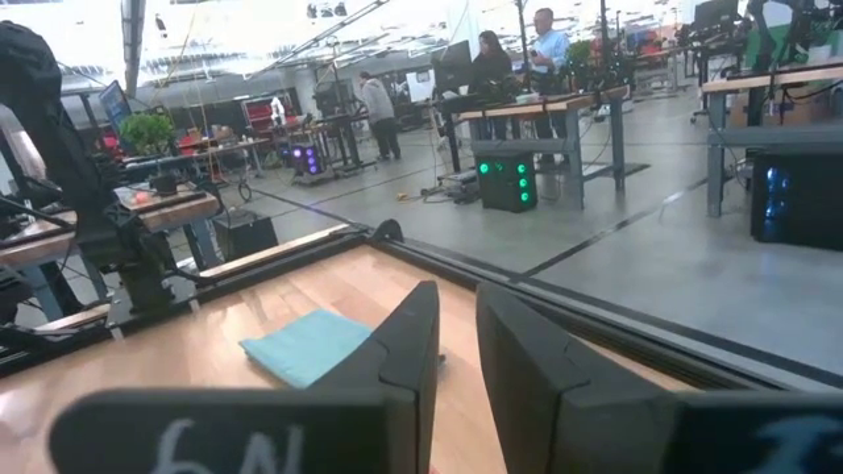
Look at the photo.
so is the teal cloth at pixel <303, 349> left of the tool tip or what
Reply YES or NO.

YES

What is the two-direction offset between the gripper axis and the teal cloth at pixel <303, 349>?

140 millimeters left, then 230 millimeters down.

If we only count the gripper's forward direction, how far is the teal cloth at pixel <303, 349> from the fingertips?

302 millimeters forward.

